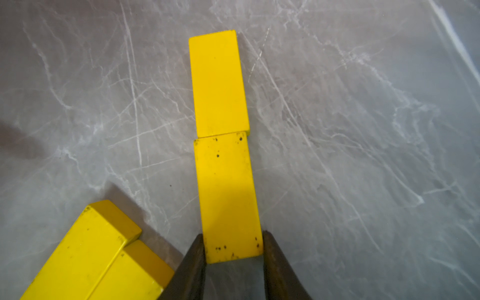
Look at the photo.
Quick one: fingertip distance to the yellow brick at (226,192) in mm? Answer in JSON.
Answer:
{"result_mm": 28}
